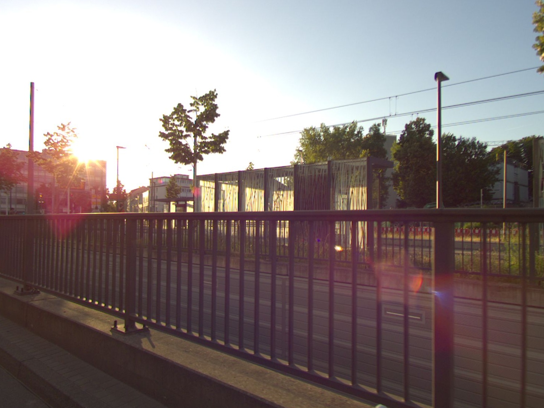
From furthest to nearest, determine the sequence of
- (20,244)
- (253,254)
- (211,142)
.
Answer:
(211,142) → (253,254) → (20,244)

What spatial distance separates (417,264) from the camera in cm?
751

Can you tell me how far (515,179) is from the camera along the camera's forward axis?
219ft

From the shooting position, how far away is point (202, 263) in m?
9.99

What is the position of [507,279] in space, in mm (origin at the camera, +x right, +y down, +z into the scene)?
(3843, 1213, 6439)

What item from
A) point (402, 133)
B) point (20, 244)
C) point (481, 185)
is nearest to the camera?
point (20, 244)

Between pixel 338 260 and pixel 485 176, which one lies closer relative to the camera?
pixel 338 260

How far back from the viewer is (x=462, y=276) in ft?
22.2

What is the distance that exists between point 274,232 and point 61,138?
1467cm

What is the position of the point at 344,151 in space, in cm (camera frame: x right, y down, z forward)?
(1408, -987, 7418)

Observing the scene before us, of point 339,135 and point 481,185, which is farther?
point 339,135

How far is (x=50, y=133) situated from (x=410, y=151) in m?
55.2

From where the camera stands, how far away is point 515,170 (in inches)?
2621

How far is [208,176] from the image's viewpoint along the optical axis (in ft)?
46.9

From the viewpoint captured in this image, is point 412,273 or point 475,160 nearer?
point 412,273

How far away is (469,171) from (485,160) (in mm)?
2526

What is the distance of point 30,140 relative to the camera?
73.8 feet

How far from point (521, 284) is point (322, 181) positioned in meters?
6.27

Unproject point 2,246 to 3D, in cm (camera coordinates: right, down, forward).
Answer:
(-397, 61, 511)

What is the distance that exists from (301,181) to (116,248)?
683cm

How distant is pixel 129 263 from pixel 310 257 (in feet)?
21.4

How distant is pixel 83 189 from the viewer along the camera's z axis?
23870 mm

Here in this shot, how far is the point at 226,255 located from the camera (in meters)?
10.1
